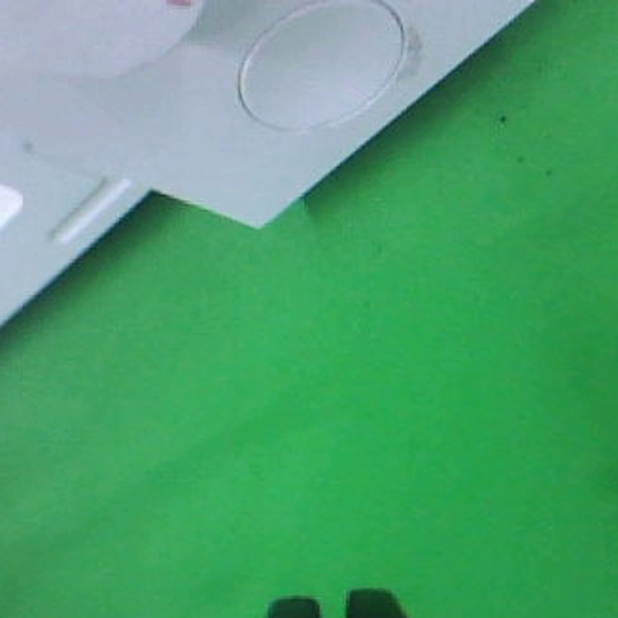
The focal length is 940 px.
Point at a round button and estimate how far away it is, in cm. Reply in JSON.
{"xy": [320, 61], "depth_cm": 18.0}
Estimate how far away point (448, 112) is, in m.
0.224
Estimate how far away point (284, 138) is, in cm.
19.8
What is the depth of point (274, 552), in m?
0.238
